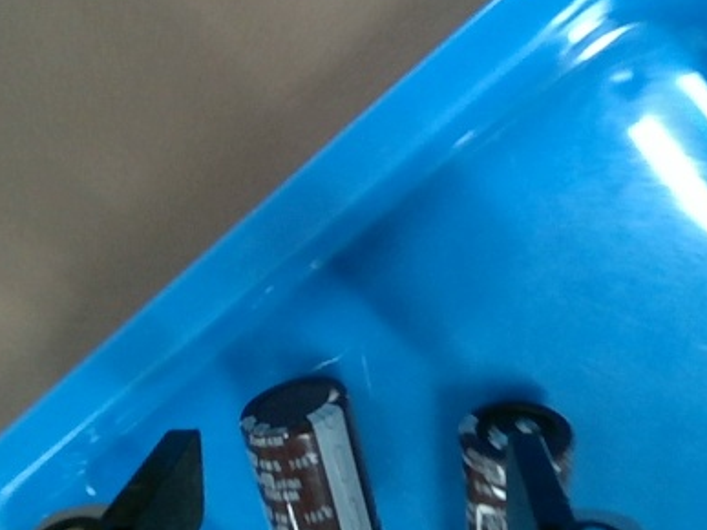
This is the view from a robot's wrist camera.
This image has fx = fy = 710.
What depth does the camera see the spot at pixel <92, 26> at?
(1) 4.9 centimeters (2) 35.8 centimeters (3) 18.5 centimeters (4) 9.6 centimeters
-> 3
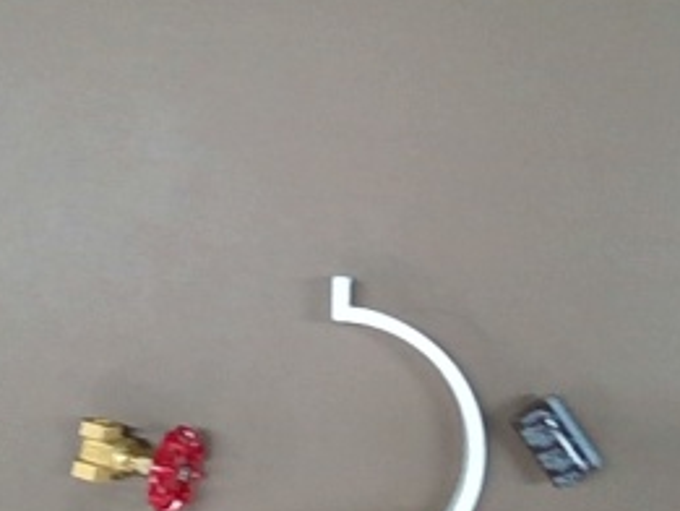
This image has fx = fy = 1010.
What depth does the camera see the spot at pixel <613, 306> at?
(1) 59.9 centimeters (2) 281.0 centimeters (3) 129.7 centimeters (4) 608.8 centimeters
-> 1
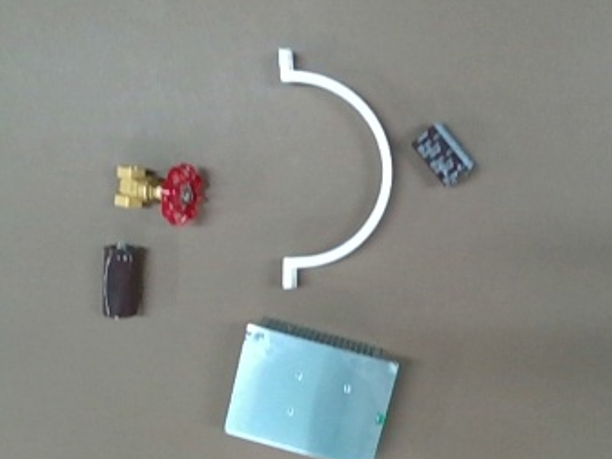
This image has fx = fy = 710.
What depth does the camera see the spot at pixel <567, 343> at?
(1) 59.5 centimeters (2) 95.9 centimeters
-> 1
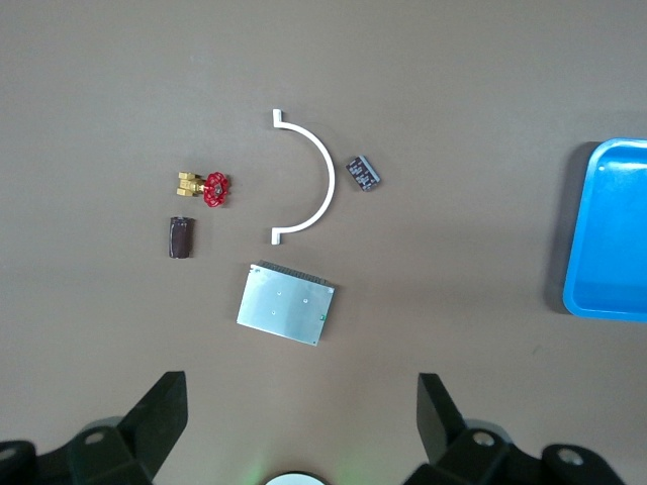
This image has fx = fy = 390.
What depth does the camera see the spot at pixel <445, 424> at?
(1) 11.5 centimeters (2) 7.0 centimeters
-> 1
